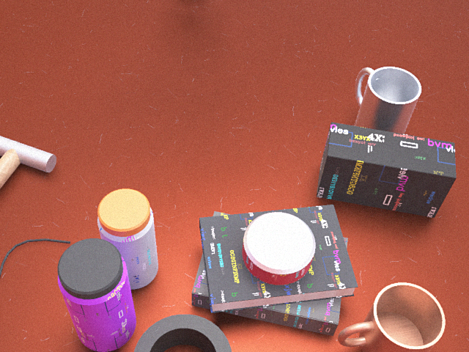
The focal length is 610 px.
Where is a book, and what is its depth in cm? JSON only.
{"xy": [256, 293], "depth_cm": 70.6}
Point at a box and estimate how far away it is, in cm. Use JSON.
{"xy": [386, 169], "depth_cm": 79.4}
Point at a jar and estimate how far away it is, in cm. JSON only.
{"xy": [130, 233], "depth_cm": 66.4}
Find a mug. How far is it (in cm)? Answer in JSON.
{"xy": [389, 89], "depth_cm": 91.1}
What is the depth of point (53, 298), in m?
0.754
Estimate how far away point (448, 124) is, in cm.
96.8
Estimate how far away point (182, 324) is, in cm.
69.0
